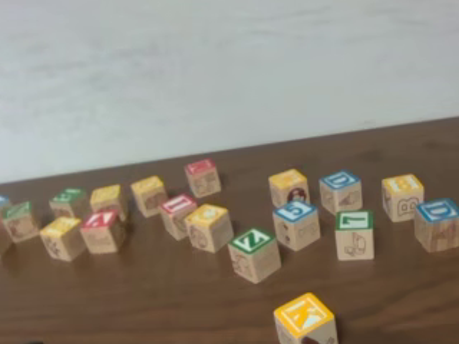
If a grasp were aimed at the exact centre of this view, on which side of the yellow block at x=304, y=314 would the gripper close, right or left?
left
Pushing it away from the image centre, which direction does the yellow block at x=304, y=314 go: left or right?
right
